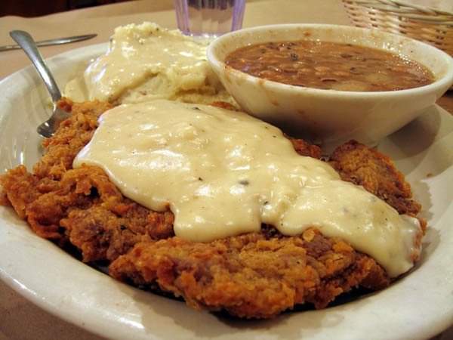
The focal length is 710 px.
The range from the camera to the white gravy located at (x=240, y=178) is 32 centimetres.
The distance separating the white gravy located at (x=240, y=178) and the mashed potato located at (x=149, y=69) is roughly 13 centimetres.
